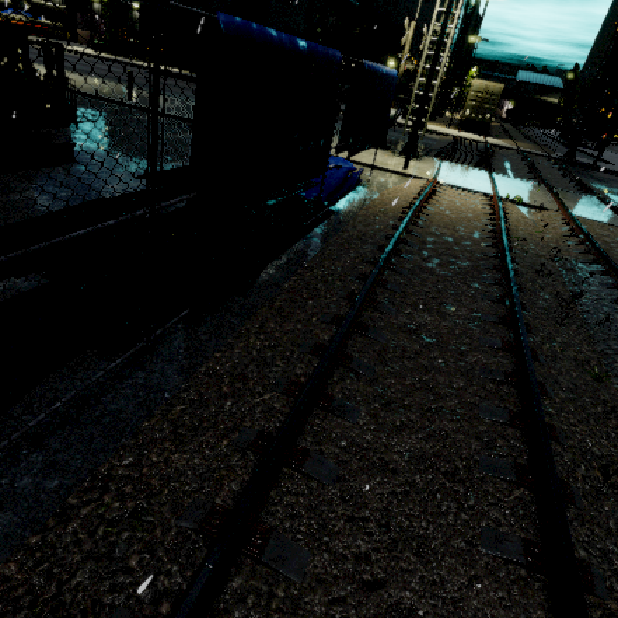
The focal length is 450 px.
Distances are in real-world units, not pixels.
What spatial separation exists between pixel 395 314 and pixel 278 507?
3.45 meters

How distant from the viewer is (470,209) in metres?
12.6

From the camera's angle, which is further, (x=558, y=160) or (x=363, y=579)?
(x=558, y=160)

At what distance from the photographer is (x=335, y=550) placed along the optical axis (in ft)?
9.97

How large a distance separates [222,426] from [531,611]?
2.47 meters

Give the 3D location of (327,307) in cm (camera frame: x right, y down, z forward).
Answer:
(24, -3, 589)

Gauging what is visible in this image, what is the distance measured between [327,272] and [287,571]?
4.72m

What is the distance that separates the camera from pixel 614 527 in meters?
3.66

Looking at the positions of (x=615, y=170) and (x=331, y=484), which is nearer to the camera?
(x=331, y=484)

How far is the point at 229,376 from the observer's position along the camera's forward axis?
4.44 m

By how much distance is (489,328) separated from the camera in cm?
623

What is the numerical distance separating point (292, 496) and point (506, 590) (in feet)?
4.94

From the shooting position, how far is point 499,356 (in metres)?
5.61

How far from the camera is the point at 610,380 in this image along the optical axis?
5.85 meters

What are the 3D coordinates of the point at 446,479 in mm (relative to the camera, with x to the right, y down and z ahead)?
(1115, 1383, 3740)

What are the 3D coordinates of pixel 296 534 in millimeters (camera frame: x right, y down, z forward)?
(-86, 1496, 3071)

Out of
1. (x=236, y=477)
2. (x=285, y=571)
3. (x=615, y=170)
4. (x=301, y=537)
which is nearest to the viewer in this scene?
(x=285, y=571)

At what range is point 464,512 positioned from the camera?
11.5ft

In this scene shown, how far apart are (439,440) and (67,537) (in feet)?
9.75

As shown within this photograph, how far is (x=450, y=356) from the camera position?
5.41m

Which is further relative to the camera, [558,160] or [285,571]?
[558,160]

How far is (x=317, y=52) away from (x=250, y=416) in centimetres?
507

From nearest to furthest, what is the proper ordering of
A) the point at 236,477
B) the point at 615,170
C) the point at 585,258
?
the point at 236,477, the point at 585,258, the point at 615,170
